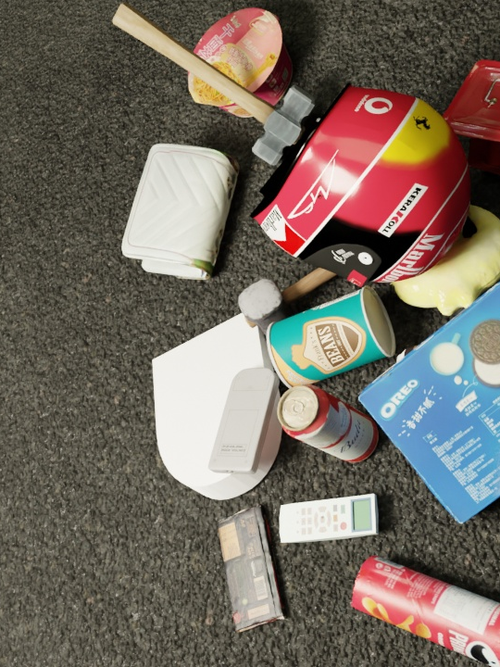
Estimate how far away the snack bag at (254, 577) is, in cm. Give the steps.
Opposite edges: (236, 512), (259, 625)
Physical size across the line of sight ~ 15.4 cm
Apparent size = sqrt((259 - 236)**2 + (625 - 512)**2) = 115 px
Focal length ~ 850 px
Distance from the camera = focal length * physical size / apparent size = 850 * 15.4 / 115 = 113.8 cm
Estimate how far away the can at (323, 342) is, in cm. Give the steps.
Opposite edges: (272, 363), (389, 317)
Physical size across the line of sight ~ 16.9 cm
Apparent size = sqrt((389 - 272)**2 + (363 - 317)**2) = 126 px
Distance from the camera = focal length * physical size / apparent size = 850 * 16.9 / 126 = 114.0 cm
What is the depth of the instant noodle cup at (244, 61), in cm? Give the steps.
Opposite edges: (245, 8), (245, 118)
Physical size across the line of sight ~ 18.1 cm
Apparent size = 118 - 8 = 110 px
Distance from the camera = focal length * physical size / apparent size = 850 * 18.1 / 110 = 139.9 cm
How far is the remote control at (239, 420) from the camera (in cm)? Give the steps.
Opposite edges: (260, 368), (230, 472)
Physical size across the line of sight ~ 14.8 cm
Apparent size = sqrt((260 - 230)**2 + (472 - 368)**2) = 108 px
Distance from the camera = focal length * physical size / apparent size = 850 * 14.8 / 108 = 116.5 cm
